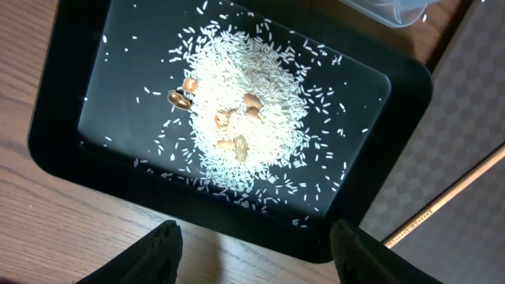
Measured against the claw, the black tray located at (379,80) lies right.
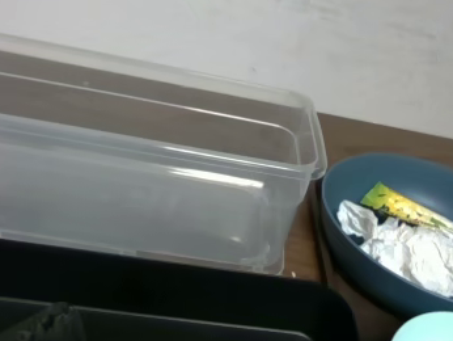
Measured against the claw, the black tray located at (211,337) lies left.
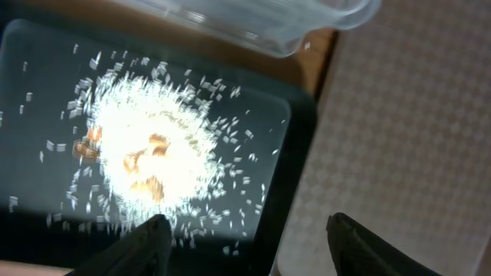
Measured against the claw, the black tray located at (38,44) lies left.
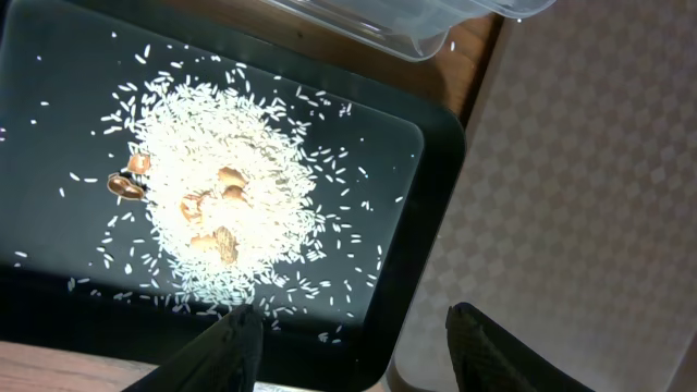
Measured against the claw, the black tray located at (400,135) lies right.
